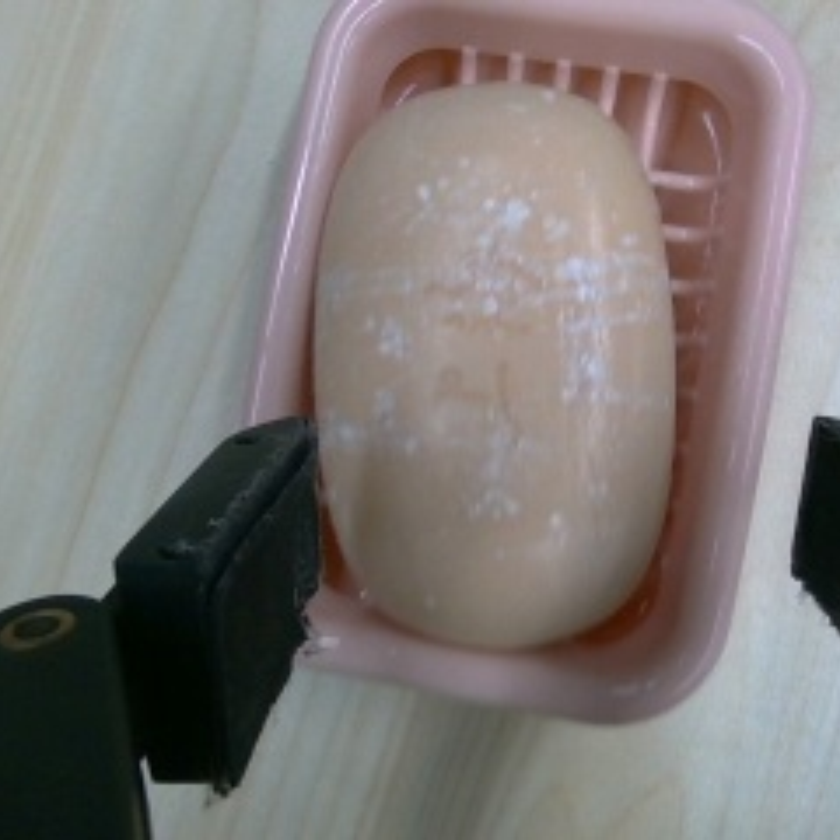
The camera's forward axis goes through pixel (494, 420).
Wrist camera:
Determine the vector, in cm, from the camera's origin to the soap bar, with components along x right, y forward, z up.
0.0, 11.2, 1.9
